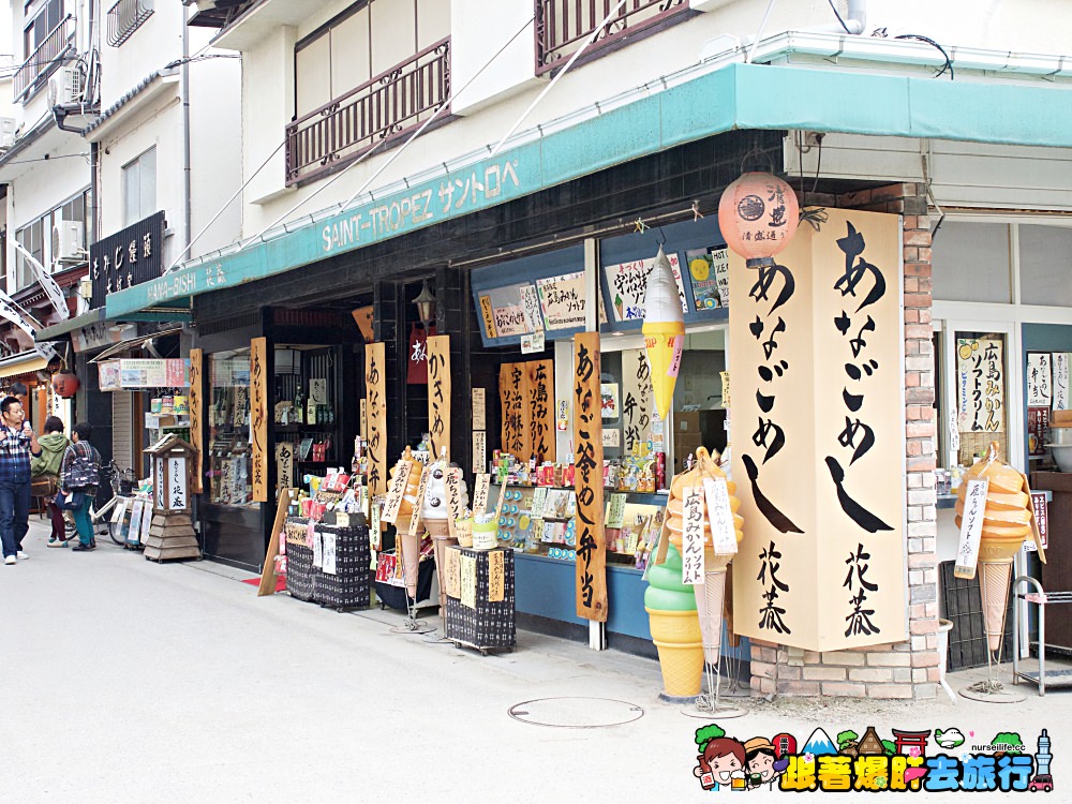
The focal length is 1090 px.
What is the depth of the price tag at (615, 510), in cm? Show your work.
Edges: (618, 493), (612, 528)
Real size ≈ 29.8 cm
Apparent size = sqrt((618 - 612)^2 + (528 - 493)^2) = 36 px
Distance from the camera = focal length * real size / apparent size = 1090 * 29.8 / 36 = 902.3 cm
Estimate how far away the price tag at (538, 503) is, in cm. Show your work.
Edges: (541, 487), (535, 519)
Real size ≈ 30.0 cm
Apparent size = sqrt((541 - 535)^2 + (519 - 487)^2) = 33 px
Distance from the camera = focal length * real size / apparent size = 1090 * 30.0 / 33 = 990.9 cm
